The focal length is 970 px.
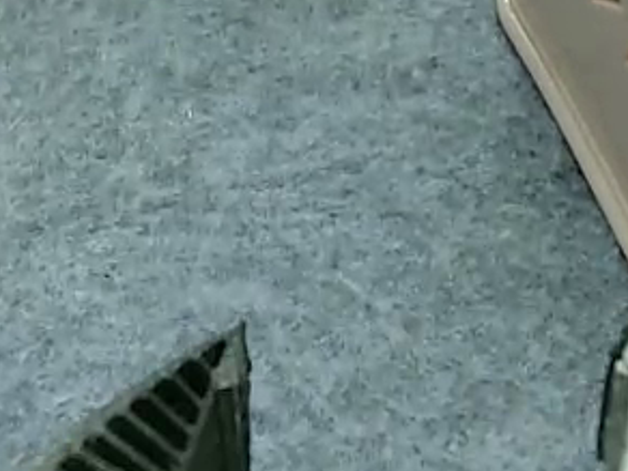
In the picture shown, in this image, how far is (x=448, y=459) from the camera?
0.202 meters

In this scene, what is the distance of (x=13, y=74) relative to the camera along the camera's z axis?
0.247 meters

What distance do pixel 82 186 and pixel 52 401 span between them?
0.171 feet

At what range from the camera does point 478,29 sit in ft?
0.787

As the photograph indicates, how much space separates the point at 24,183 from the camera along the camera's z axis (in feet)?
0.771

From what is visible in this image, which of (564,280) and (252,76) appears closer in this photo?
(564,280)

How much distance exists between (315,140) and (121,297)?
0.059 metres

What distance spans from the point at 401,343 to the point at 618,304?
0.048 metres

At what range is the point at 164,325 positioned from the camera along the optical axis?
0.219 metres

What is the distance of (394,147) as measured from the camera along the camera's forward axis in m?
0.230

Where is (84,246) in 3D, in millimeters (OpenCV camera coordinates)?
(-54, 3, 228)

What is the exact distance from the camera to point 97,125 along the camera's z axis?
239 mm

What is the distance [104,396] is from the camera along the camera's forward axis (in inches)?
8.42

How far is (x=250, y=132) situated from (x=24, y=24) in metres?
0.070

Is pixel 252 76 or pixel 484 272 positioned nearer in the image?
pixel 484 272

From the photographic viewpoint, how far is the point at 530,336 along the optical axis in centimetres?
21.0

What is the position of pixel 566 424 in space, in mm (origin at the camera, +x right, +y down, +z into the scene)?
(52, 39, 203)

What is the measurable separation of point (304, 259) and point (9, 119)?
0.084 meters

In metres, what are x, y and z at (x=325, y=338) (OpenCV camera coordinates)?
(0.003, 0.023, 0.214)

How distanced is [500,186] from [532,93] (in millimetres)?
25
